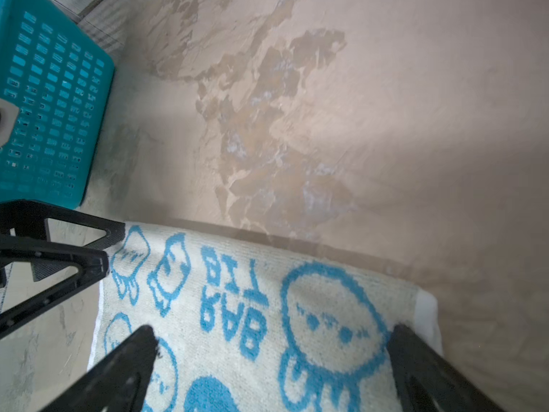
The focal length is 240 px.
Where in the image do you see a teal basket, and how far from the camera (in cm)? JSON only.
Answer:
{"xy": [43, 103], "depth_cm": 26.1}

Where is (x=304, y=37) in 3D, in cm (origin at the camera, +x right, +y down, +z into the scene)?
(1.9, -10.0, 15.3)

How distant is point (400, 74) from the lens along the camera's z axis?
4.58 inches

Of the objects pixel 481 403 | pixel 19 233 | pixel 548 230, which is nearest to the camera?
pixel 481 403

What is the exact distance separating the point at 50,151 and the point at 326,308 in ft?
1.107

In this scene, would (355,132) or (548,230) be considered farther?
(355,132)

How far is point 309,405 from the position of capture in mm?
113

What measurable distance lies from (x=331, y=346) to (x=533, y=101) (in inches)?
4.71

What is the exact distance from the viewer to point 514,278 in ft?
0.277

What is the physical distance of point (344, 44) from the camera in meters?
0.136

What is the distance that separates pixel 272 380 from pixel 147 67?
12.11 inches

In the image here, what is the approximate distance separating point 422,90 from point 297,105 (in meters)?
0.065

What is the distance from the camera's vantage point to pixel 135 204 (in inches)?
9.45

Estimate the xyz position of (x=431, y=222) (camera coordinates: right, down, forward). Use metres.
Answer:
(0.064, 0.006, 0.100)

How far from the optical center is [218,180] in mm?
177

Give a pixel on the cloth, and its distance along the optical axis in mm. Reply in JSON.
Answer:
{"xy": [249, 290], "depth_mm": 142}

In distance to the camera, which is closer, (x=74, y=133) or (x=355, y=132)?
(x=355, y=132)

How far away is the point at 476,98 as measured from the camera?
98mm

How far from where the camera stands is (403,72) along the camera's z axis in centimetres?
11.6
